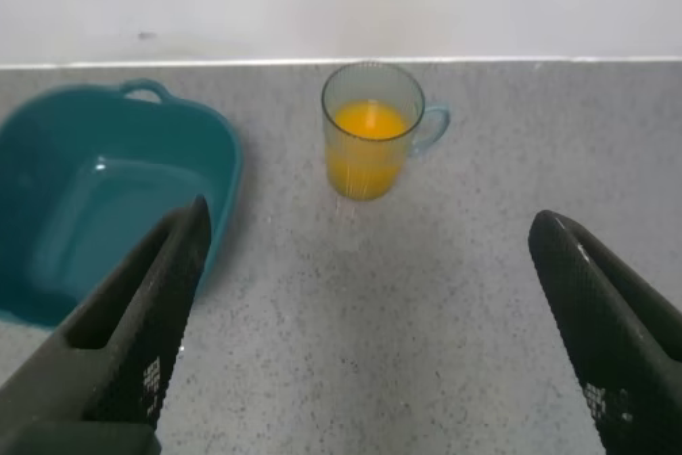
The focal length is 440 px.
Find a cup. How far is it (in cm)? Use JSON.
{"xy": [372, 99], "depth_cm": 39.4}
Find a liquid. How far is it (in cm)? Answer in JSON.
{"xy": [364, 161], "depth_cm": 37.3}
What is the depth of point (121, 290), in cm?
8.8
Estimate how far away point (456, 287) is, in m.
0.407
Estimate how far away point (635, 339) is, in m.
0.081
